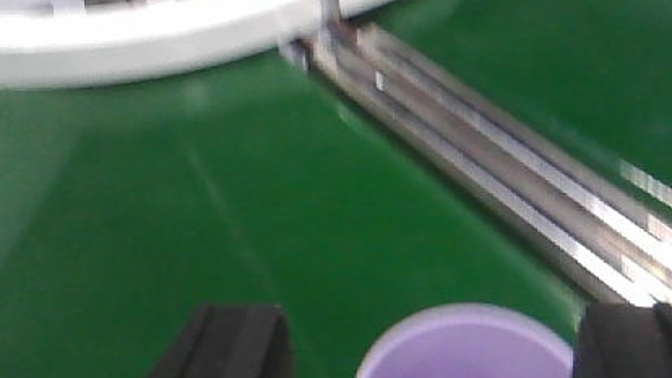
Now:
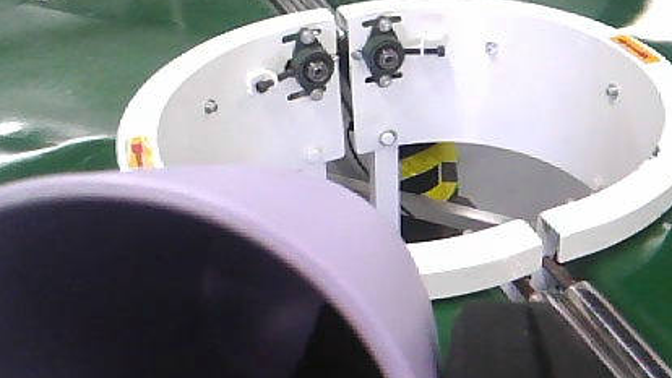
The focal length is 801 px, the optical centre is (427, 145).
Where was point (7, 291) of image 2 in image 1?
out of view
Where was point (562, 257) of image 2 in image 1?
[345, 10]
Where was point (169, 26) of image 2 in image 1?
out of view
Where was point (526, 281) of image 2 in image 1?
[309, 41]
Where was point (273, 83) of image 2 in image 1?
out of view
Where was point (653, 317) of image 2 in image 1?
[451, 54]
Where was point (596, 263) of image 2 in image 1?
[386, 15]
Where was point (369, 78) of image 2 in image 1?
out of view
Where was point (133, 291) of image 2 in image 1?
out of view
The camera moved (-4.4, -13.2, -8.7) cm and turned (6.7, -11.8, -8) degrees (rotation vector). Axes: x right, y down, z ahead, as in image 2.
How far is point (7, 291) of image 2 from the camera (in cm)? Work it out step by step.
Match in image 1: out of view, so can't triangulate
Estimated depth ≈ 12.6 cm
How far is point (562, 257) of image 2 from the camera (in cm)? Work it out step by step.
Match in image 1: (345, 10)
Lens distortion: small
Corrected for the turn = (345, 10) rotated by (-6.7, 11.8, 8) degrees = (523, 106)
Shift in y = 106 - 257 = -151 px
Pixels from centre = 106 - 145 = -39 px
Depth = (focal length × move down - pixels from centre × move ahead) / shift = (801 × (-13.2) - (-39) × (-8.7)) / (-151) = (-10573.2 - 339.3) / (-151) = -10912.5 / (-151) = 72.3 cm
